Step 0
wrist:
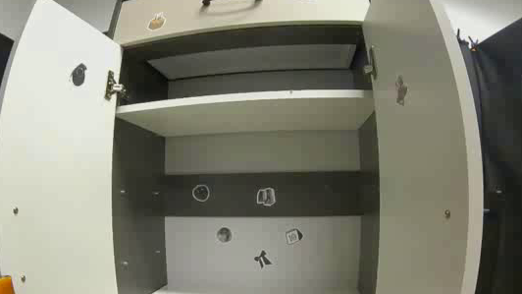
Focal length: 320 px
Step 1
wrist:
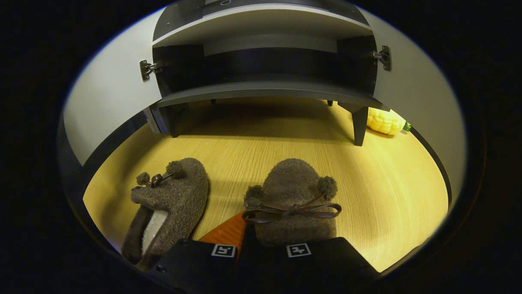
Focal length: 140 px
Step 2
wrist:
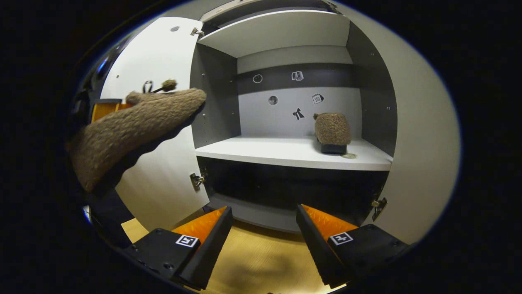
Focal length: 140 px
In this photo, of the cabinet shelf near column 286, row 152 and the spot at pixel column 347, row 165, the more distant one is the cabinet shelf near column 286, row 152.
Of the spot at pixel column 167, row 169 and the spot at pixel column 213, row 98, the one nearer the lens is the spot at pixel column 167, row 169.
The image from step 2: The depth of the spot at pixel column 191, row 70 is 29cm.
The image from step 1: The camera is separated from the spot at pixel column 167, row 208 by 10cm.
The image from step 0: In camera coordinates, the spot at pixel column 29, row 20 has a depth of 31cm.
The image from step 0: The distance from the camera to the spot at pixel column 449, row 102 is 23cm.
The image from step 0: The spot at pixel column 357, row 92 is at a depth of 53cm.
